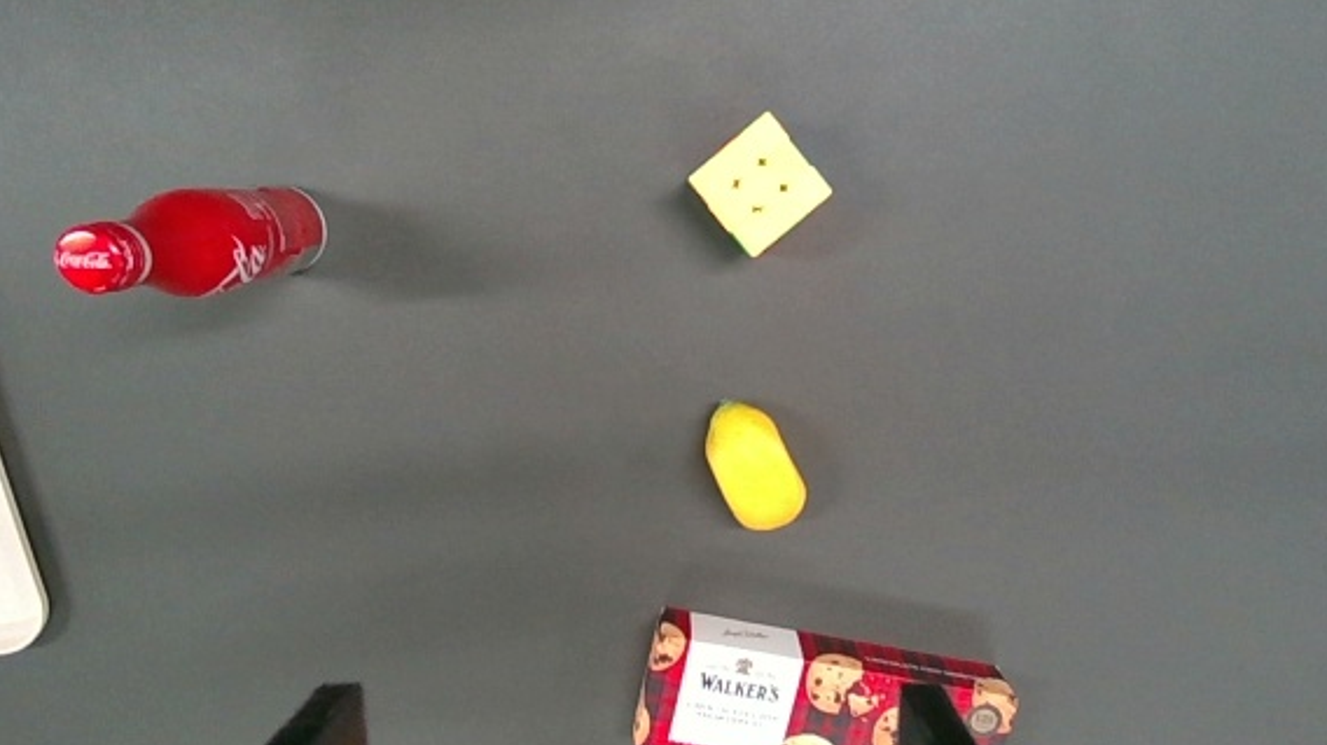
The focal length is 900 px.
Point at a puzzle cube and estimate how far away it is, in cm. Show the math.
Location: (758, 185)
Opposite edges: (717, 219), (801, 152)
Apparent span = sqrt((801 - 717)^2 + (219 - 152)^2) = 107 px
Real span: about 5.7 cm
Distance from the camera = focal length * real span / apparent span = 900 * 5.7 / 107 = 47.9 cm
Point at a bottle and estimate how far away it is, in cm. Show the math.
Location: (197, 239)
Opposite edges: (190, 190), (190, 295)
Apparent span = 295 - 190 = 105 px
Real span: about 5.2 cm
Distance from the camera = focal length * real span / apparent span = 900 * 5.2 / 105 = 44.6 cm
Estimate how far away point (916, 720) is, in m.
0.123
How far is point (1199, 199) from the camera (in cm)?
55.2
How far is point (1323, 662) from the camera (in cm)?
63.1
